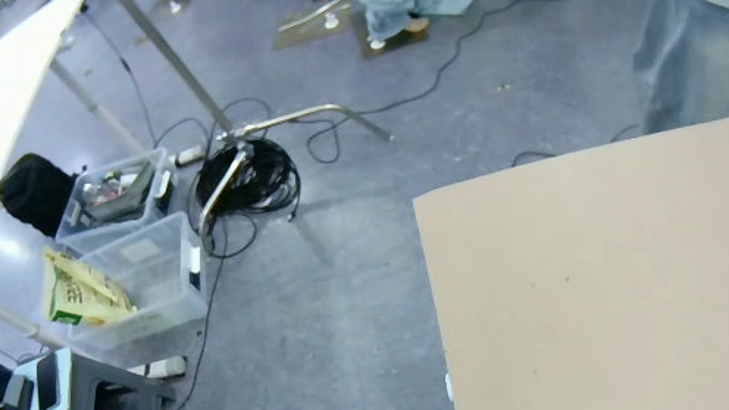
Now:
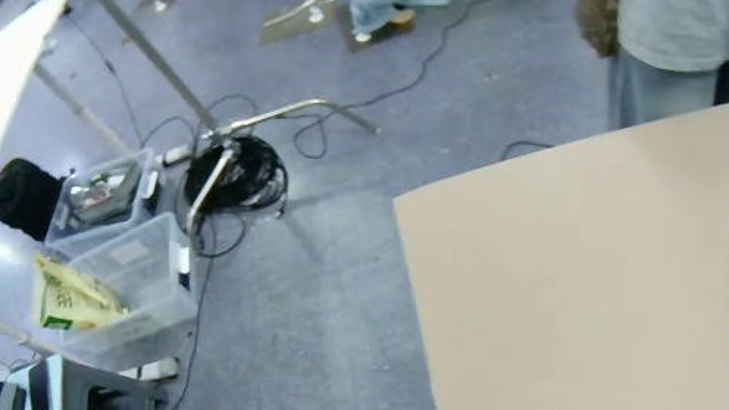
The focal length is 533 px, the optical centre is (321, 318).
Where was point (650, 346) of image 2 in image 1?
[660, 347]
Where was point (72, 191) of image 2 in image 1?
[84, 188]
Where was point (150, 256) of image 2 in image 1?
[161, 255]
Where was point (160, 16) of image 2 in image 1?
[175, 18]
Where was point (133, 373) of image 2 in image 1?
[140, 371]
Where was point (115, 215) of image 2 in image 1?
[127, 213]
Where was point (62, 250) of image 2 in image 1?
[72, 246]
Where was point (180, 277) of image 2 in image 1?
[190, 276]
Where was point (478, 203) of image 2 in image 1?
[495, 206]
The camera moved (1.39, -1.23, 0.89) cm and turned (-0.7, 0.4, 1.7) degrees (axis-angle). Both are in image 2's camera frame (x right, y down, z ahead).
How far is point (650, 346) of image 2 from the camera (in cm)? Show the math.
Match in image 1: (660, 347)
Lens distortion: too large to triangulate
Depth ≈ 40.1 cm
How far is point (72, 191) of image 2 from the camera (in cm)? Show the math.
Match in image 1: (84, 188)
Lens distortion: too large to triangulate
Depth ≈ 211.9 cm
